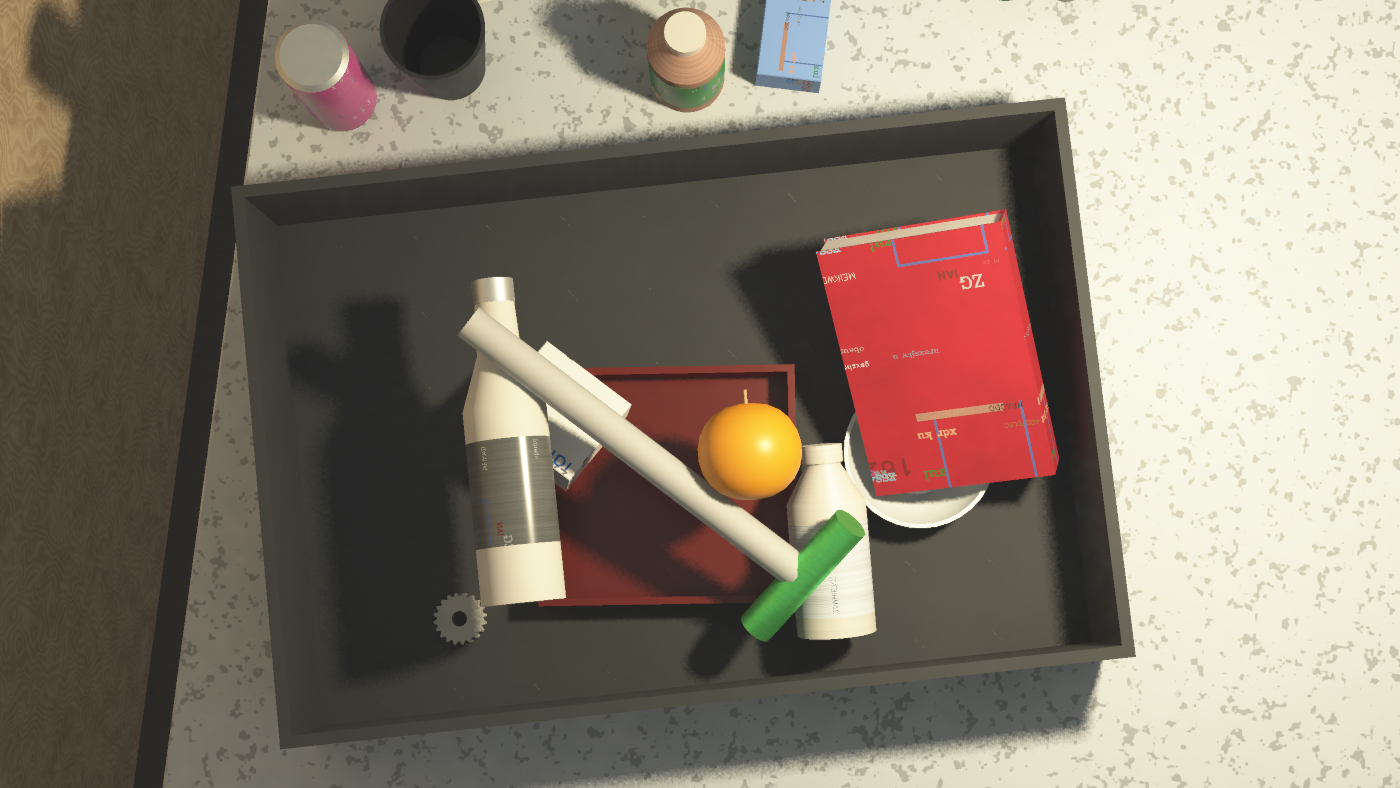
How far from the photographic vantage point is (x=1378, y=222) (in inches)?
63.83

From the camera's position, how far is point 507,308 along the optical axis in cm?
150.0

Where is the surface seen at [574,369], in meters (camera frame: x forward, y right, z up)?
(1.555, -0.093, 0.018)

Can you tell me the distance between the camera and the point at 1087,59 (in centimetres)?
163.5

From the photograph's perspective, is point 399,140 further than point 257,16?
No

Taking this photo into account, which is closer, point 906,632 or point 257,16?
point 906,632

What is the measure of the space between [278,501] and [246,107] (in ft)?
3.045

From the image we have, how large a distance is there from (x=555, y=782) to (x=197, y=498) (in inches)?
33.34

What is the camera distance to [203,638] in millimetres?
1597

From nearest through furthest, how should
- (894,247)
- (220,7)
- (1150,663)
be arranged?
(894,247) < (1150,663) < (220,7)

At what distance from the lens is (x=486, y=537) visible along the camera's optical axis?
4.828 ft

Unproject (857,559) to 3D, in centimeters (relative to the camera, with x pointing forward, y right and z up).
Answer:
(152.4, 11.4, -12.0)

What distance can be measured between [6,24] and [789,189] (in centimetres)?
62.2

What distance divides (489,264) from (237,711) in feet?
1.274

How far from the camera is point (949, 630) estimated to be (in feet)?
5.218

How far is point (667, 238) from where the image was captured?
1621 mm

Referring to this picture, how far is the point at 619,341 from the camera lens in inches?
63.52
